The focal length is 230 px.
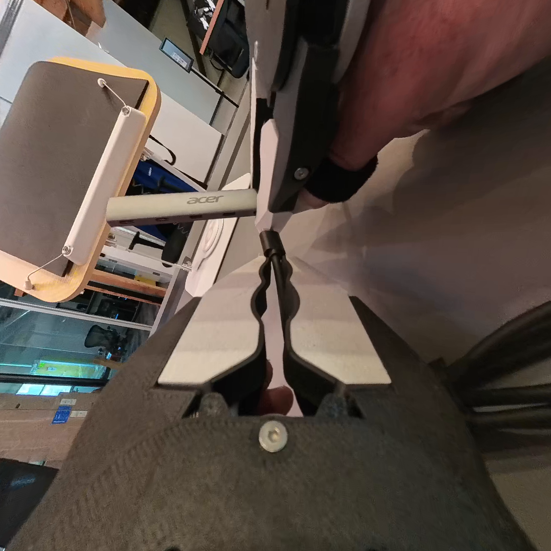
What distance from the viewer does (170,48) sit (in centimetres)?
240.8

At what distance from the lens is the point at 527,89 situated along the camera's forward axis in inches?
4.13

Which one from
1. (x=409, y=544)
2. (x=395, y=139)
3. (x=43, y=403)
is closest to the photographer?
(x=409, y=544)

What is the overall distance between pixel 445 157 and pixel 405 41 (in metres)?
0.082

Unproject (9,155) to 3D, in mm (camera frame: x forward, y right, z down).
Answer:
(352, -406, -183)

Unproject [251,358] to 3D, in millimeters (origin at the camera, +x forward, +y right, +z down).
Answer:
(69, -7, 25)

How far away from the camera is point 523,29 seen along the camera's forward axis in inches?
2.38

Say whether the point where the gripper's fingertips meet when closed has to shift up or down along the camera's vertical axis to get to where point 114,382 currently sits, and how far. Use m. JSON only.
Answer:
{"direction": "down", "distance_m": 0.040}

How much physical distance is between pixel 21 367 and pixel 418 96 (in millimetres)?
6335

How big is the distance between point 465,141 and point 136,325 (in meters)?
4.455

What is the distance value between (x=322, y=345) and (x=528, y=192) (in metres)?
0.105

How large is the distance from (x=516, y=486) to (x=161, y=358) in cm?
11.8

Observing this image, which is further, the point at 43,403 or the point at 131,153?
the point at 43,403

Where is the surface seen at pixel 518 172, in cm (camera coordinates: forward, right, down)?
(9.8, 10.3, -4.4)

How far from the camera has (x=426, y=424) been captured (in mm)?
54

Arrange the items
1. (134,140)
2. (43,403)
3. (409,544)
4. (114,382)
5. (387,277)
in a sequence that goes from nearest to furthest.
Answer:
(409,544) → (114,382) → (387,277) → (134,140) → (43,403)

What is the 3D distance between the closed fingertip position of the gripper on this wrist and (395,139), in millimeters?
117

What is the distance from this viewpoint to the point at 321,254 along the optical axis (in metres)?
0.180

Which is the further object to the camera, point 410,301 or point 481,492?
point 410,301

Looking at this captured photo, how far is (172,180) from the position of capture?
1.842 m

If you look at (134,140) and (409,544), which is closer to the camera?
(409,544)

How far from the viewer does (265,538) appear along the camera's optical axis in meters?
0.037

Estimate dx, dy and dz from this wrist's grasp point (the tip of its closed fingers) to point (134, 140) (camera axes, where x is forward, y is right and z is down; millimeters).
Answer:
(163, -186, -167)

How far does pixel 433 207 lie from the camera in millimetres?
122

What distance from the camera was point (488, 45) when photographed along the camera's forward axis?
0.207 feet

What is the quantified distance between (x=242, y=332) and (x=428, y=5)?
104 mm

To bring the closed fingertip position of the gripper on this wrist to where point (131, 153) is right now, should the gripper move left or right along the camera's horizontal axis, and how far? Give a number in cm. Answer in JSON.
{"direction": "left", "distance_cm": 19.2}
